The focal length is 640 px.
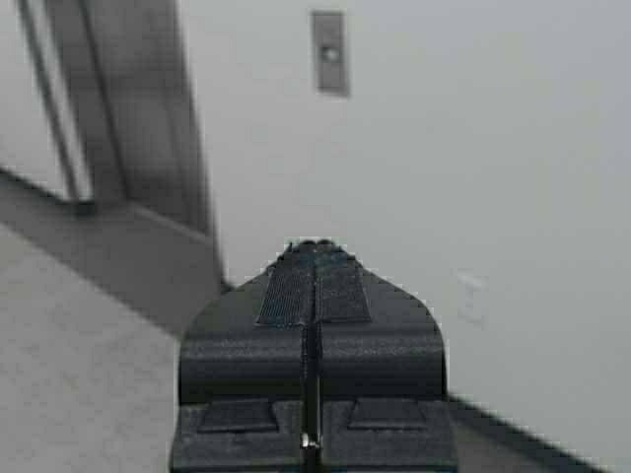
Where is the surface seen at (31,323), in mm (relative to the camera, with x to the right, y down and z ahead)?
(-1011, 339, 2108)

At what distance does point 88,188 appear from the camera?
293.6 centimetres

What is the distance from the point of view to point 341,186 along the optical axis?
1616mm

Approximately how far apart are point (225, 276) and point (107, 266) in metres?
0.58

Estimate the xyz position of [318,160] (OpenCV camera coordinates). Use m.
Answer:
(-0.050, -0.156, 1.638)

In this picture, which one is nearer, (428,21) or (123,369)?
(428,21)

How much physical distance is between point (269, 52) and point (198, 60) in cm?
31.3

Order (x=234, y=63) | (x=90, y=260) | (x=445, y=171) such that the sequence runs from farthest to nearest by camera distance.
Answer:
(x=90, y=260)
(x=234, y=63)
(x=445, y=171)

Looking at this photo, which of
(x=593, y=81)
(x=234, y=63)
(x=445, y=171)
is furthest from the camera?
(x=234, y=63)

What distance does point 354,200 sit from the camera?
5.254ft

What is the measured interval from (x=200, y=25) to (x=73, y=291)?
3.615ft

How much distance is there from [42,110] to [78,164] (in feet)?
0.89

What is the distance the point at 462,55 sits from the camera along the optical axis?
1.25 m

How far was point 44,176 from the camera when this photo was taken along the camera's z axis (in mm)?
3060

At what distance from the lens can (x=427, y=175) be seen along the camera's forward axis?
1.41 m

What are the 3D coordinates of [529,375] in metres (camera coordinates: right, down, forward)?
(0.421, 0.341, 1.405)

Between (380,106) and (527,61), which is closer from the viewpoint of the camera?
(527,61)

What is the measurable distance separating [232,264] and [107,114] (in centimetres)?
120.9

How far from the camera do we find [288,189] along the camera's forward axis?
1.77 metres

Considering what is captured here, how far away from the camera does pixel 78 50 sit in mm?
2724

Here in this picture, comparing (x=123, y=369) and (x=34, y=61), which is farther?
(x=34, y=61)

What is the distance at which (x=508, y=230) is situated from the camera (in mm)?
1314

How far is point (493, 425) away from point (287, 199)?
0.80 meters
